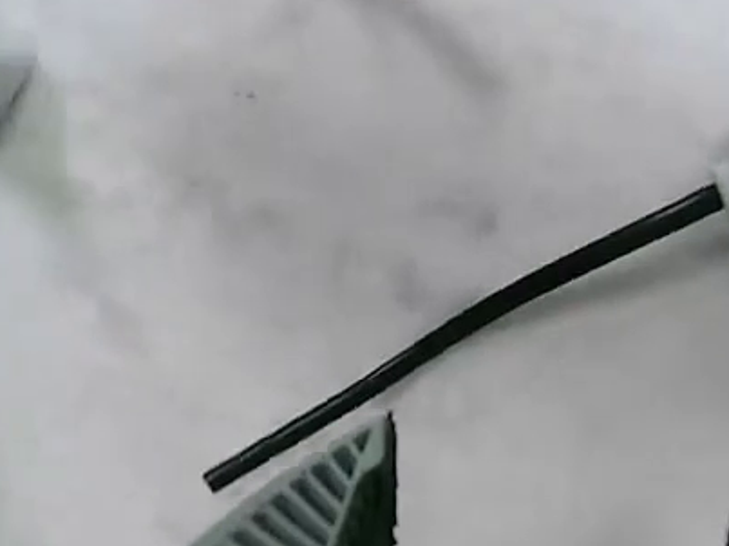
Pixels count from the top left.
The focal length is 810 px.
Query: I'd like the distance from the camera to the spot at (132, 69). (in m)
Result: About 0.223 metres
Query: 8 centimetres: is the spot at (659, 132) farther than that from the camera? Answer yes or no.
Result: Yes
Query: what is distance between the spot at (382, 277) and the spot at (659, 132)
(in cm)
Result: About 7.2 centimetres
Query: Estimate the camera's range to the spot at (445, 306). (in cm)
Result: About 19.1 centimetres
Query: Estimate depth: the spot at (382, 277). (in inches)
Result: About 7.8 inches
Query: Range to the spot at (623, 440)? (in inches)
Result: About 6.9 inches
